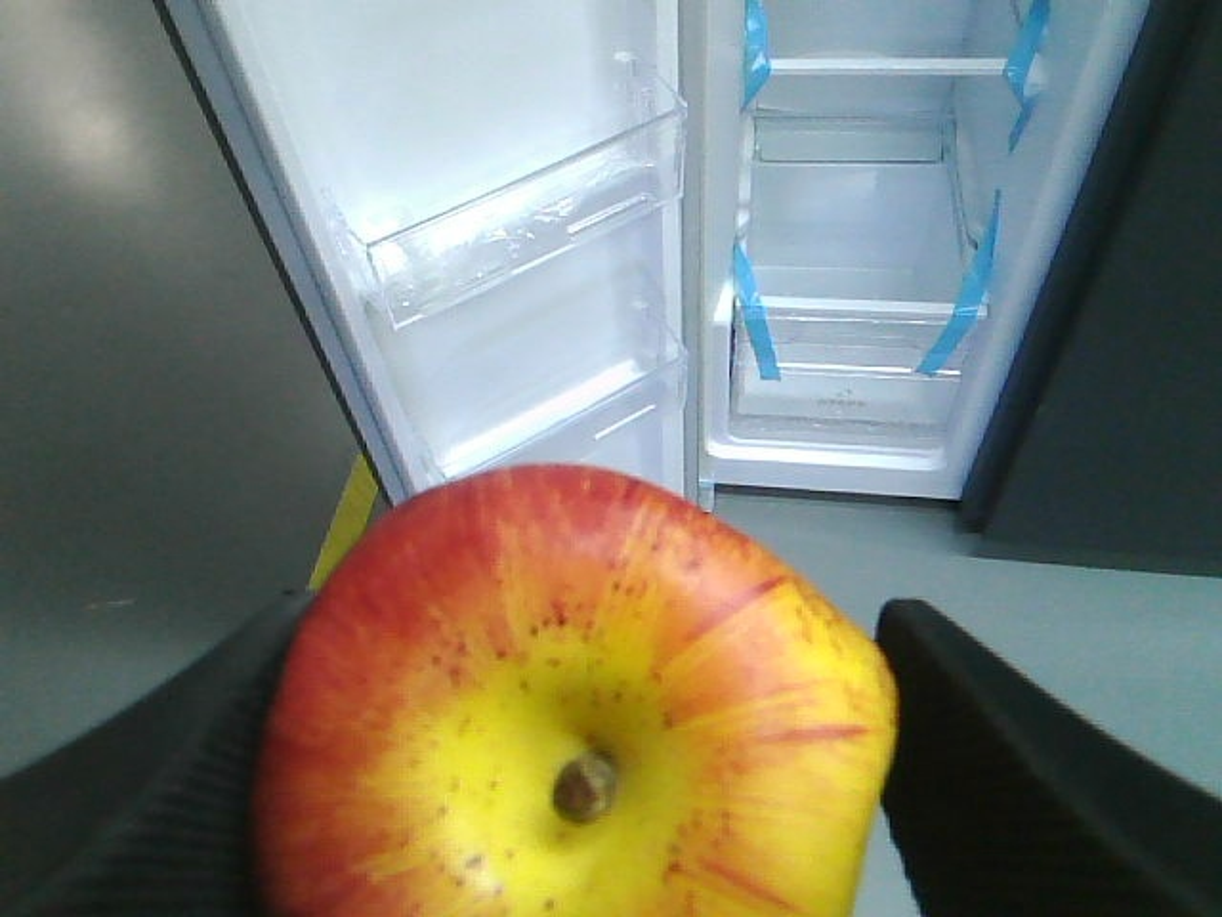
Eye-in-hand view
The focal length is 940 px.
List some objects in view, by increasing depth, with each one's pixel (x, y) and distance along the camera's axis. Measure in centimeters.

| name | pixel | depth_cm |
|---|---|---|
| white open refrigerator | [692, 247] | 92.3 |
| blue tape strip | [1020, 63] | 95.8 |
| blue tape strip | [757, 62] | 98.0 |
| blue tape strip | [974, 289] | 111.8 |
| blue tape strip | [755, 314] | 114.5 |

